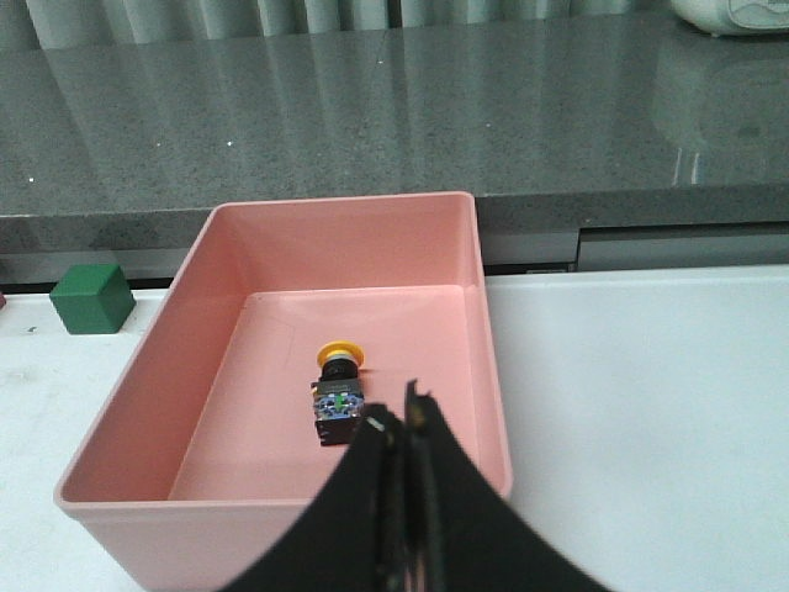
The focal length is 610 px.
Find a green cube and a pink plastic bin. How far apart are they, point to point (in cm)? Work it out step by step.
Green cube: at (91, 299), depth ≈ 55.7 cm
Pink plastic bin: at (201, 459), depth ≈ 44.8 cm
Offset across the image ≈ 17.6 cm
Depth offset = 55.7 - 44.8 = 10.9 cm
Straight-line distance = sqrt(offset across the image^2 + depth offset^2) = sqrt(17.6^2 + 10.9^2) = 20.7 cm
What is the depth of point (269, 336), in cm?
55.5
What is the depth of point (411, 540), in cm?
10.0
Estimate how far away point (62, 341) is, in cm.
56.2
